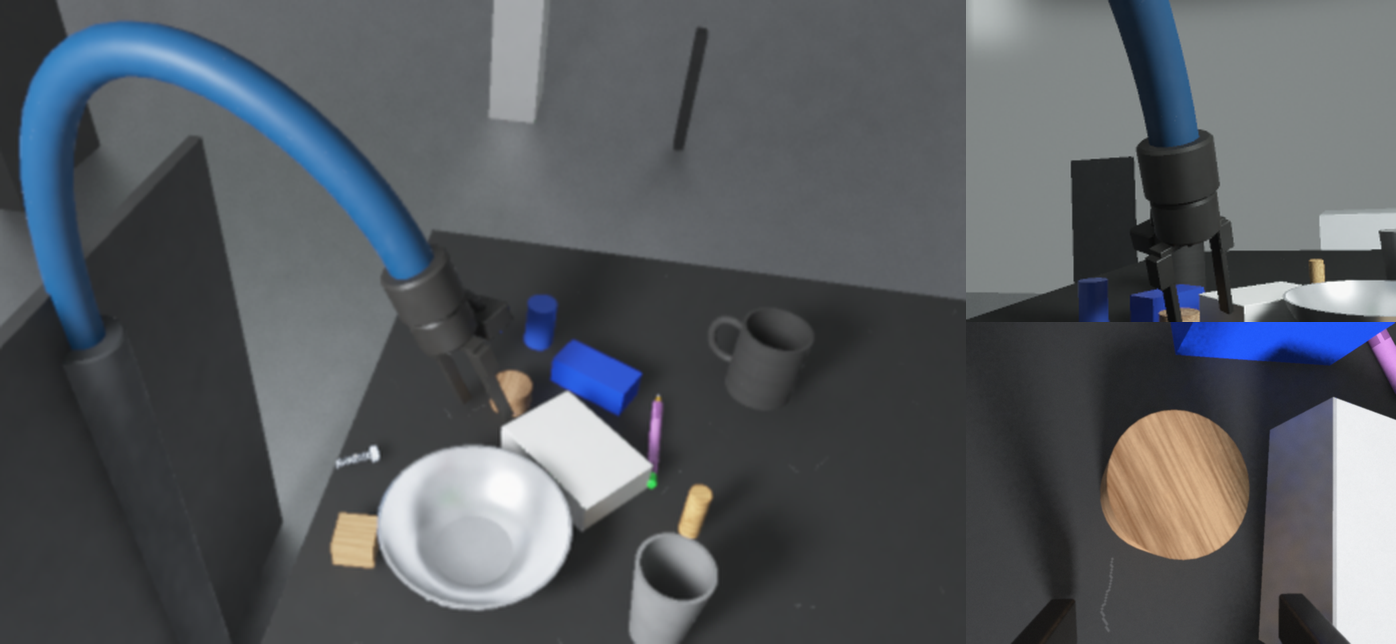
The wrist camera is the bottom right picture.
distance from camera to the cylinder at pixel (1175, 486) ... 7.9 cm
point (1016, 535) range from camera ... 8.8 cm
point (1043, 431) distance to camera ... 9.6 cm
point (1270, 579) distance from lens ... 11.1 cm
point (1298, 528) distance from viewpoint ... 10.1 cm
